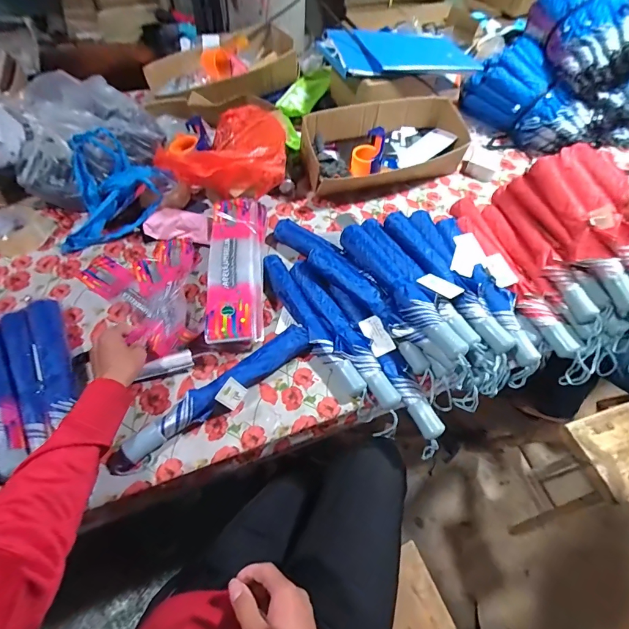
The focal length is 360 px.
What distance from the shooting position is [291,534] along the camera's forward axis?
625 millimetres

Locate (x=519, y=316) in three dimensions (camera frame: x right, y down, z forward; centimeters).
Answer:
(39.3, 0.3, 69.3)

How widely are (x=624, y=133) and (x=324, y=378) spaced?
121.0 cm

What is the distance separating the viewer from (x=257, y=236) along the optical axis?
763mm

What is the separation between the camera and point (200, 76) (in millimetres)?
1012

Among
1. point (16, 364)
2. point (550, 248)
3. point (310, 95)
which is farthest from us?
point (310, 95)

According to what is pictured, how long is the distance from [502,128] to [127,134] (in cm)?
102.3

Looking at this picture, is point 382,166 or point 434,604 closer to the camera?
point 434,604

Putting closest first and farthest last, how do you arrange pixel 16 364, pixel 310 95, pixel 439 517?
pixel 16 364 → pixel 310 95 → pixel 439 517

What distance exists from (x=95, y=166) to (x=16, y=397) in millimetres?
492

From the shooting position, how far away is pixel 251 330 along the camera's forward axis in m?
0.629

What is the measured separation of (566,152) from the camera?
0.737 metres

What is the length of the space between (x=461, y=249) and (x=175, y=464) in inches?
25.53

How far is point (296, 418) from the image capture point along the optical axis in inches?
23.86

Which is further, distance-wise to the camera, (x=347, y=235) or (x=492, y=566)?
(x=492, y=566)

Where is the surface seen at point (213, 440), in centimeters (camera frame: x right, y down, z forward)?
(-16.2, 20.3, 58.1)

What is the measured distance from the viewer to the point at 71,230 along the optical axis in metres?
0.794

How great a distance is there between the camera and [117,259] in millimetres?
778

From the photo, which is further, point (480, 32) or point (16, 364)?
point (480, 32)

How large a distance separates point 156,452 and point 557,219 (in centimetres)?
83.4

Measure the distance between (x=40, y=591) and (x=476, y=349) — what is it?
64.6 cm

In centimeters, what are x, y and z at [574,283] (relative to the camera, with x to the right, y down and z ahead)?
(49.3, -5.9, 68.6)

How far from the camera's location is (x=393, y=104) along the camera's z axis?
959 millimetres
